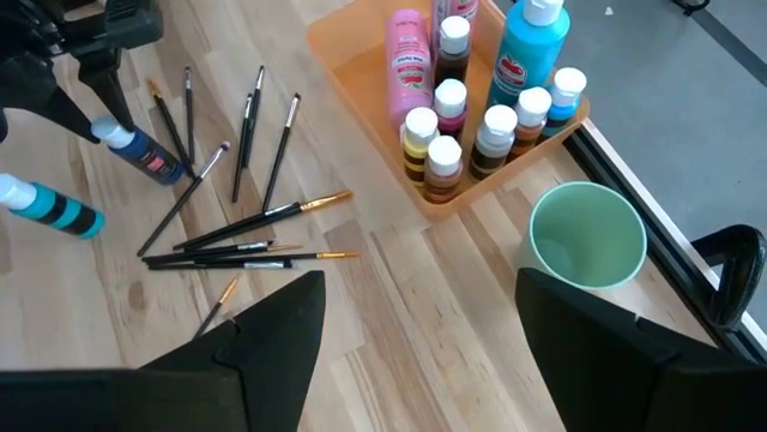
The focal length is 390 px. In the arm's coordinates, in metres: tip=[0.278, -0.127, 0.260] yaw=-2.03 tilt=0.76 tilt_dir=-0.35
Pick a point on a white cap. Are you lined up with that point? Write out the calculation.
White cap: at (451, 90)
Where the gripper would land if lowered straight down: (433, 349)
Gap right in the picture ~ 0.024 m
Gap up in the picture ~ 0.202 m
Picture right, in the arm's axes = (cos(yaw), sin(yaw)) = (cos(-2.03), sin(-2.03)) = (-0.443, -0.896)
Picture up, in the arm's axes = (-sin(yaw), cos(yaw)) = (0.896, -0.443)
Move = gap right * picture right + gap up * picture up = 0.024 * (-0.443, -0.896) + 0.202 * (0.896, -0.443) = (0.170, -0.111) m
Target = tip + move = (0.278, -0.127) + (0.170, -0.111) = (0.448, -0.238) m
Distance to move = sqrt(0.170**2 + (-0.111)**2) = 0.203 m
Lined up (within 0.02 m)? 0.203 >= 0.02, so no
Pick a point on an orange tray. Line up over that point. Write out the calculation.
Orange tray: at (348, 35)
Where the gripper would land if lowered straight down: (433, 349)
Gap right in the picture ~ -0.084 m
Gap up in the picture ~ 0.342 m
Picture right, in the arm's axes = (cos(yaw), sin(yaw)) = (cos(-2.03), sin(-2.03)) = (-0.443, -0.896)
Picture up, in the arm's axes = (-sin(yaw), cos(yaw)) = (0.896, -0.443)
Move = gap right * picture right + gap up * picture up = -0.084 * (-0.443, -0.896) + 0.342 * (0.896, -0.443) = (0.344, -0.076) m
Target = tip + move = (0.278, -0.127) + (0.344, -0.076) = (0.622, -0.203) m
Distance to move = sqrt(0.344**2 + (-0.076)**2) = 0.352 m
Already lined up (within 0.02 m)? 0.352 >= 0.02, so no
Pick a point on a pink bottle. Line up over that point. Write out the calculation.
Pink bottle: at (411, 88)
Where the gripper would land if lowered straight down: (433, 349)
Gap right in the picture ~ -0.012 m
Gap up in the picture ~ 0.250 m
Picture right, in the arm's axes = (cos(yaw), sin(yaw)) = (cos(-2.03), sin(-2.03)) = (-0.443, -0.896)
Picture up, in the arm's axes = (-sin(yaw), cos(yaw)) = (0.896, -0.443)
Move = gap right * picture right + gap up * picture up = -0.012 * (-0.443, -0.896) + 0.250 * (0.896, -0.443) = (0.229, -0.100) m
Target = tip + move = (0.278, -0.127) + (0.229, -0.100) = (0.507, -0.227) m
Distance to move = sqrt(0.229**2 + (-0.100)**2) = 0.250 m
Already lined up (within 0.02 m)? 0.250 >= 0.02, so no
